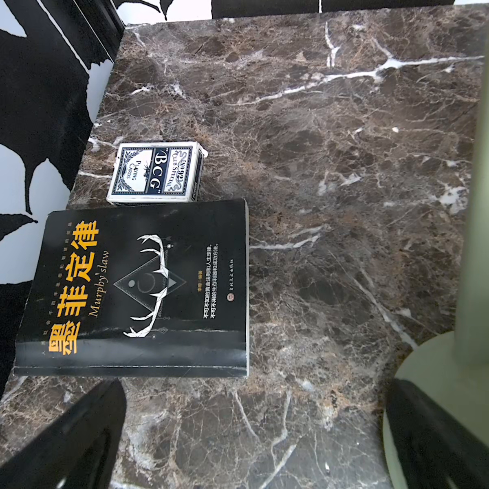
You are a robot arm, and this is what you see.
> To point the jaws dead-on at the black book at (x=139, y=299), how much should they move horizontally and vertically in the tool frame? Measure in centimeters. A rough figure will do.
Left by 10 cm; down by 7 cm
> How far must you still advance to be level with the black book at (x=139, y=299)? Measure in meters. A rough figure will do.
0.13 m
